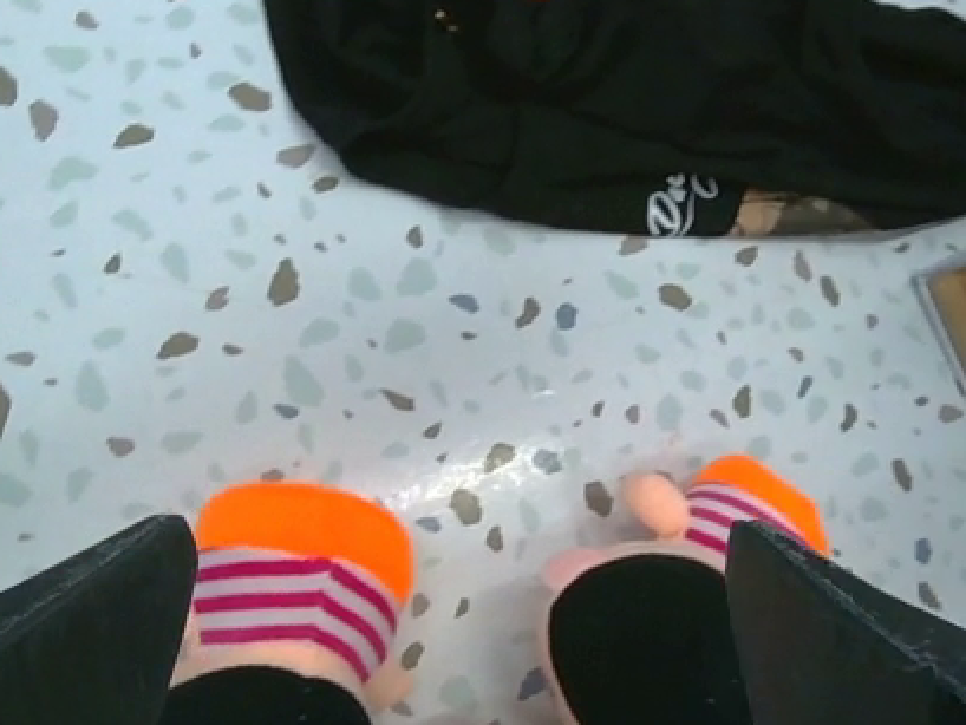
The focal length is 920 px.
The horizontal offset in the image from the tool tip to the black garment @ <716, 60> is 124 millimeters to the right.
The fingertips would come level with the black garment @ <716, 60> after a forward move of 385 millimeters.
